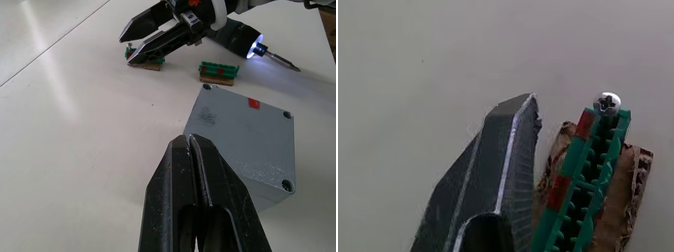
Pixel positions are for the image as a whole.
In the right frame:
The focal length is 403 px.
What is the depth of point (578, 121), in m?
0.120
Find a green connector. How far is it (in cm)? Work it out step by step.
Location: (578, 198)
Edges: (551, 189), (602, 206)
Size in pixels = √((602 − 551)² + (206 − 189)²) = 54 px
True size ≈ 1.4 cm
Depth = focal length × true size / size in pixels = 403 × 1.4 / 54 = 10.4 cm
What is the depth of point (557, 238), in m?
0.099
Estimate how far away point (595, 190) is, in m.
0.103
